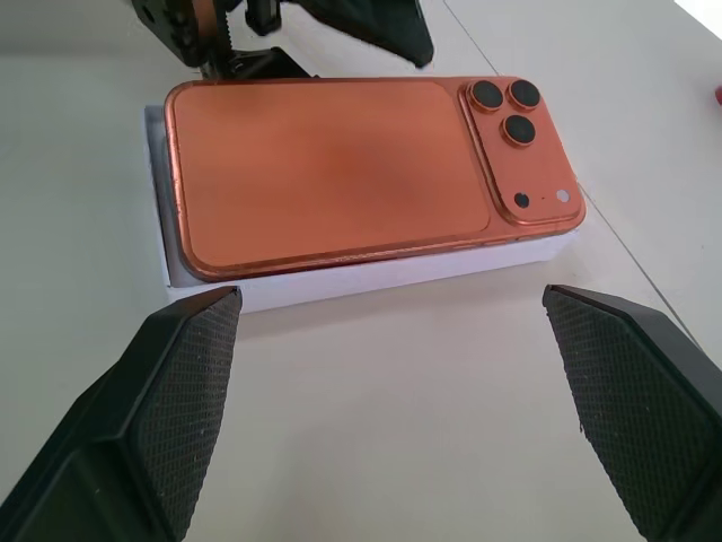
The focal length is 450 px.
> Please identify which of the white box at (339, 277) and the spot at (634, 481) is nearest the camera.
the spot at (634, 481)
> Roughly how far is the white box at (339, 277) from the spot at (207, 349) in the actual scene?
8.7 centimetres
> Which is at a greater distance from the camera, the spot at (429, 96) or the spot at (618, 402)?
the spot at (429, 96)
